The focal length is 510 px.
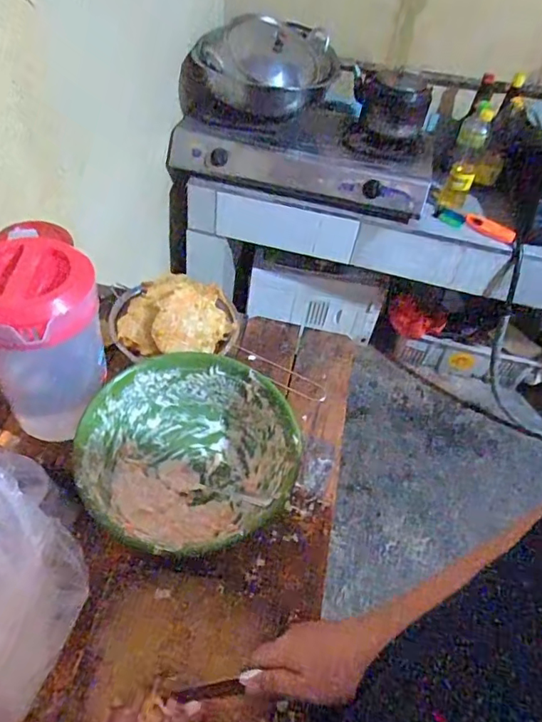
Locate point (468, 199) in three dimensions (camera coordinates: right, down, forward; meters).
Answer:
(0.587, -0.480, 1.527)

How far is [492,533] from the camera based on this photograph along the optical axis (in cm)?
149.5

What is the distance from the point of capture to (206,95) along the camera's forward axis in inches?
52.61

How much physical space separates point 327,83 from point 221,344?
3.342 ft

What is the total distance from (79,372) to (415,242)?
108.4cm

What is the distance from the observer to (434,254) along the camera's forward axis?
143.2cm

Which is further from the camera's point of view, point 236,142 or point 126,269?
point 126,269

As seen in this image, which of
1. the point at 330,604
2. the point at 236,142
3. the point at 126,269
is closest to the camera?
the point at 330,604

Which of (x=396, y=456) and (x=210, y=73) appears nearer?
(x=210, y=73)

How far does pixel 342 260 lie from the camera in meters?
1.475

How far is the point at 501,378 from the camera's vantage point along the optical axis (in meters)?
1.817

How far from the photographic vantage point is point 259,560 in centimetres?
56.7

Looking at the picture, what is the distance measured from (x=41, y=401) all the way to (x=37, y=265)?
17.6 centimetres

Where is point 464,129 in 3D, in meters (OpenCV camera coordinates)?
(0.566, -0.681, 1.504)

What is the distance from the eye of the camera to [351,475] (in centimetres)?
148.8

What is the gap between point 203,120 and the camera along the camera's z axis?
4.525 ft

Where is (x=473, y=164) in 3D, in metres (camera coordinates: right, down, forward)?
(0.603, -0.587, 1.534)

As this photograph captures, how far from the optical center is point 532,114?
1.585 metres

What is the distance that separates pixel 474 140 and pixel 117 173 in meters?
1.063

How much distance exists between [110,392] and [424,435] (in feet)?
4.198

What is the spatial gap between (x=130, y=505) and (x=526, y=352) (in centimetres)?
155.3

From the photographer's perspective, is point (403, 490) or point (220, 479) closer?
point (220, 479)

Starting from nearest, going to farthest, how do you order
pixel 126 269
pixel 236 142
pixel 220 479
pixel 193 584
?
pixel 193 584 → pixel 220 479 → pixel 236 142 → pixel 126 269
